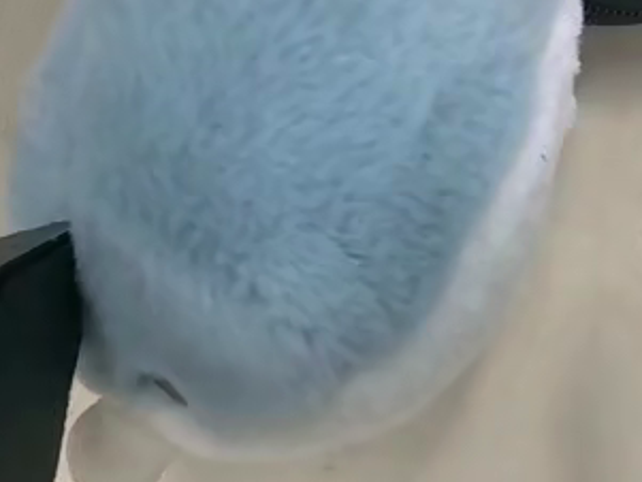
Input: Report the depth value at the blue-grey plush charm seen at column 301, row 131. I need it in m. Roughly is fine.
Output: 0.08 m
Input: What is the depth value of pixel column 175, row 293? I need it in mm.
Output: 88 mm
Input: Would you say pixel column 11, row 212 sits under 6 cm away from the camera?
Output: no
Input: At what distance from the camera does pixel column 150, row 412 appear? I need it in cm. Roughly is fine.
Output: 10 cm
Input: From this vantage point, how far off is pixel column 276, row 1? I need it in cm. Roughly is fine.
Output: 9 cm
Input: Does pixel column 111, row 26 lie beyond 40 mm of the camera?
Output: yes
